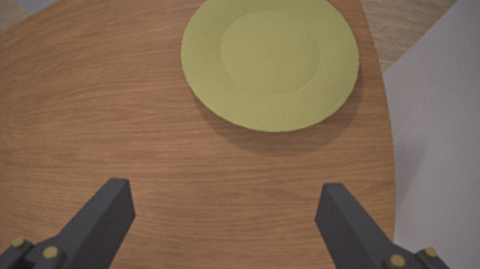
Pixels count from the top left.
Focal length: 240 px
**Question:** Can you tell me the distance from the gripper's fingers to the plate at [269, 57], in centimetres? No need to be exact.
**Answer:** around 23 centimetres

